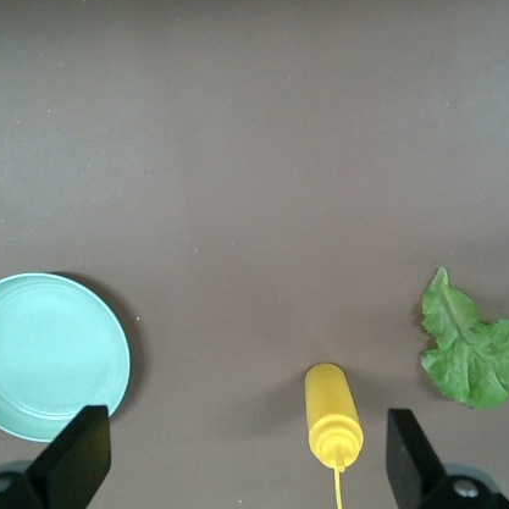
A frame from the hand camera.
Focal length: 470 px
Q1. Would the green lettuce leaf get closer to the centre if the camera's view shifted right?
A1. yes

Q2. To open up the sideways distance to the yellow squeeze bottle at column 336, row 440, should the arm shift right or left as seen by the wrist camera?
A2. left

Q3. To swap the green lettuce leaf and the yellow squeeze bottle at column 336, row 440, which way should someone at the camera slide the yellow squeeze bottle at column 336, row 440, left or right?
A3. right

